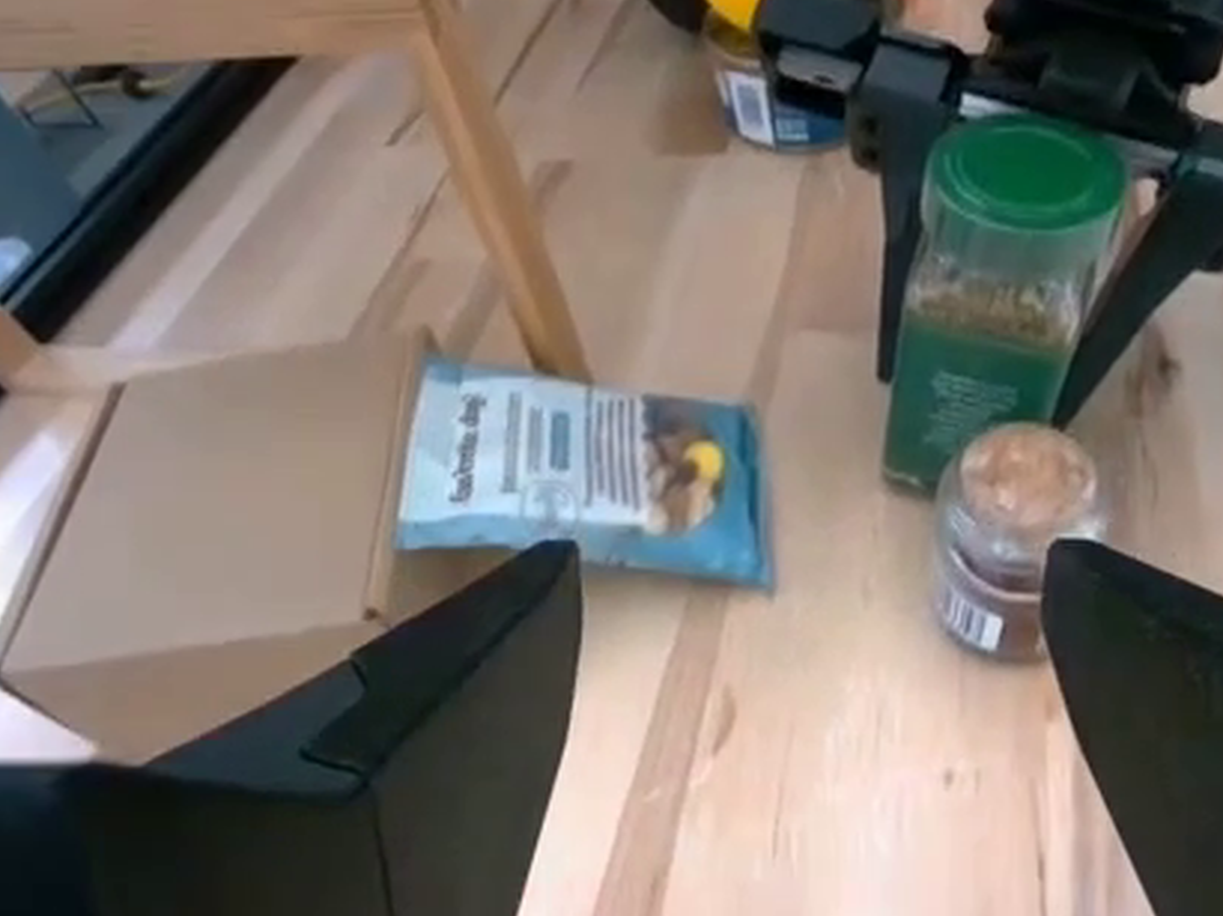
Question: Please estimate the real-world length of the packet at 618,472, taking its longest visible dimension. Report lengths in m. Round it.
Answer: 0.10 metres

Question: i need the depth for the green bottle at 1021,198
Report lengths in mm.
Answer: 220 millimetres

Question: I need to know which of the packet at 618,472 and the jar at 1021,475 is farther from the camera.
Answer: The packet

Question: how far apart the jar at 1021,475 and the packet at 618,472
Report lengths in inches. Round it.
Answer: 4 inches

